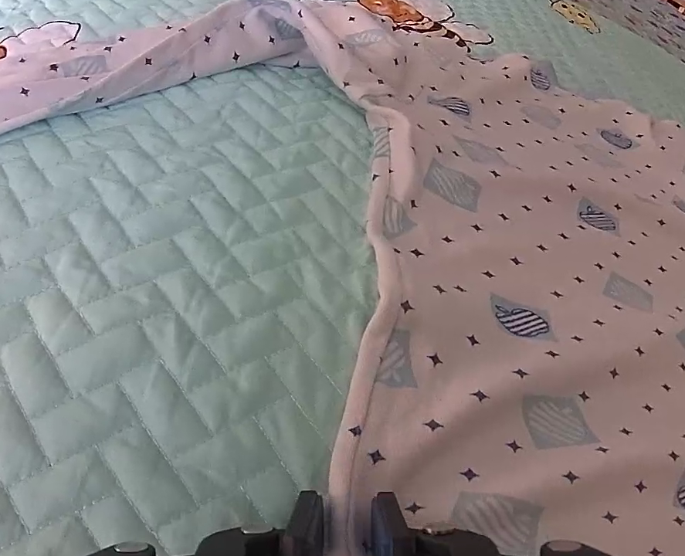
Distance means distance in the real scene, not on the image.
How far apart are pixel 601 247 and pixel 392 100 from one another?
0.445ft

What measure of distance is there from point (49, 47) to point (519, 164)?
0.284m

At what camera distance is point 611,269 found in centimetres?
27.3

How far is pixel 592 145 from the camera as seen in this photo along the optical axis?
0.371 metres

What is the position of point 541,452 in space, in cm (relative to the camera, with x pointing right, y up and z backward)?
(6.9, -5.9, -18.4)

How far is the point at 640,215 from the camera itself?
0.319 m

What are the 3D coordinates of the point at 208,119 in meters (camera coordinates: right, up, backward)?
(-0.064, 0.078, -0.267)

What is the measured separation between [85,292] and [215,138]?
0.349 feet

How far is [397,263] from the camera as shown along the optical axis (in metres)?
0.225

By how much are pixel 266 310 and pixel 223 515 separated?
0.248ft

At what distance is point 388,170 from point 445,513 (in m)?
0.163

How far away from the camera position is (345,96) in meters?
0.316

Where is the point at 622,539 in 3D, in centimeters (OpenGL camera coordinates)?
(9.8, -8.7, -16.7)

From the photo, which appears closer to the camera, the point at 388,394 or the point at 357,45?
the point at 388,394

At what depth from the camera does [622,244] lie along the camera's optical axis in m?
0.292

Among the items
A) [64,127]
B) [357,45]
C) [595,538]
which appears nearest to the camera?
[595,538]

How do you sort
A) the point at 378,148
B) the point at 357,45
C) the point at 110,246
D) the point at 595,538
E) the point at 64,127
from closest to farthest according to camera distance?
the point at 595,538
the point at 110,246
the point at 64,127
the point at 378,148
the point at 357,45

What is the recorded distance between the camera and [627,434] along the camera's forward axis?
20.1 centimetres

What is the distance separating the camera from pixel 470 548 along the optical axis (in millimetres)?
91

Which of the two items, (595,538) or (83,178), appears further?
(83,178)

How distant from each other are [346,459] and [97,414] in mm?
74

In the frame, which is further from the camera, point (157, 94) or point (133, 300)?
point (157, 94)

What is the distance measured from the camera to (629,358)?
22.9 cm
